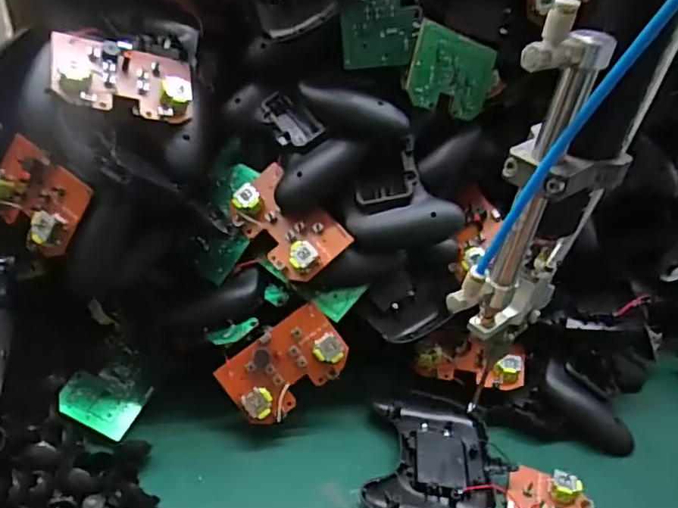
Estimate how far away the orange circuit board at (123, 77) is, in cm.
39.7
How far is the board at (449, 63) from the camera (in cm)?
44.6
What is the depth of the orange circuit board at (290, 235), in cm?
44.1
